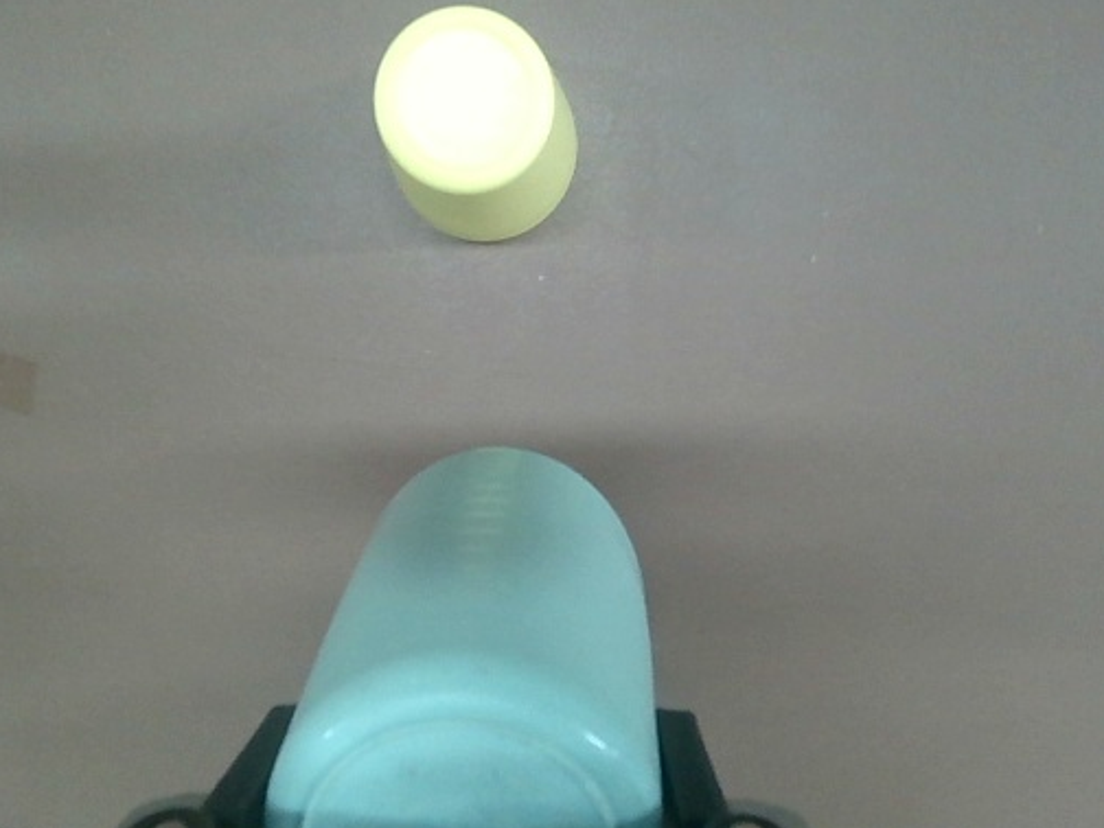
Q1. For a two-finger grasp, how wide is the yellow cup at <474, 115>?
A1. I'd estimate 5.8 centimeters.

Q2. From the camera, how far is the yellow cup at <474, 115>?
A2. That's 26.4 centimeters.

